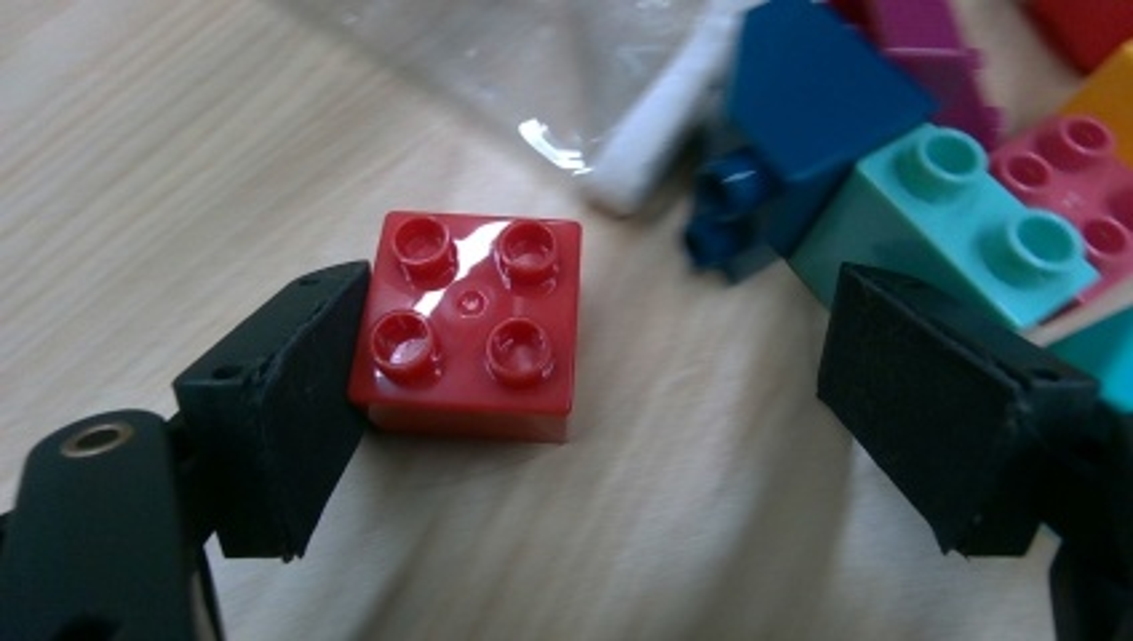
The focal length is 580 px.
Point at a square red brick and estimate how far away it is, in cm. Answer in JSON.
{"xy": [471, 324], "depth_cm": 8.2}
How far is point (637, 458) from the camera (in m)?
0.096
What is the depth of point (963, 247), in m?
0.081
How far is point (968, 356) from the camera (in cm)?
6.5
